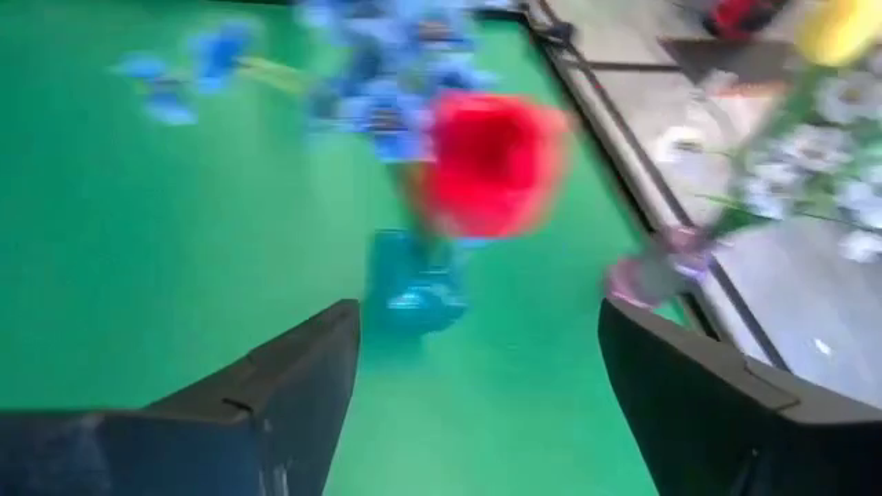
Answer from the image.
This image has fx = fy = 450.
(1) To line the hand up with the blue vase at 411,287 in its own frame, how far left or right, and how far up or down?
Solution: The gripper should go 1.3in to the left and 3.4in down.
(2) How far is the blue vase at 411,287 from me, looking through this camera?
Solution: I'd say 12.8in.
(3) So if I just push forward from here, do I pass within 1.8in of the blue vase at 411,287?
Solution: No.
